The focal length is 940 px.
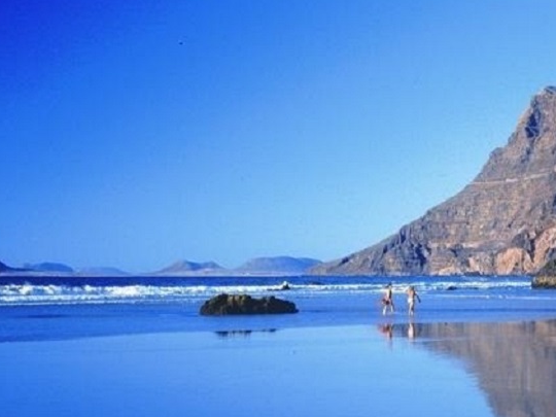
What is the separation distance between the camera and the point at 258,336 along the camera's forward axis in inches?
1129

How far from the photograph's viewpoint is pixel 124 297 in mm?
70586

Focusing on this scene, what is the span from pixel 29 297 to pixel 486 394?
60.9 meters

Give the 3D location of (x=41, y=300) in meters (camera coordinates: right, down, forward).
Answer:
(-16.00, 6.27, 65.97)

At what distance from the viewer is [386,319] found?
121 ft

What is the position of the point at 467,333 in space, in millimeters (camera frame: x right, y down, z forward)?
(5635, 3703, 27553)

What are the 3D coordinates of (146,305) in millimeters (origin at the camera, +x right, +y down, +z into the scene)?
(-7770, 5790, 57142)

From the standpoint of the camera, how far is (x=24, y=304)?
197 ft

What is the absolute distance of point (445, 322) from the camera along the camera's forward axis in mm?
33612

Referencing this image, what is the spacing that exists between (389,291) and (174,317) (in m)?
9.60

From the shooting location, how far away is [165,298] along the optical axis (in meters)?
68.7

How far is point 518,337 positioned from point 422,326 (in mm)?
6504

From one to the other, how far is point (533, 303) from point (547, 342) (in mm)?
29811

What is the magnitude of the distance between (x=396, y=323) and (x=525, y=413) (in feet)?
72.2

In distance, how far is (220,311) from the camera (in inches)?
1619

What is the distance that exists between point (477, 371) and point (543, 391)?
128 inches

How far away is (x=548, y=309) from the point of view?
1696 inches

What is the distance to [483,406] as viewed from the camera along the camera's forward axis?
12727 millimetres
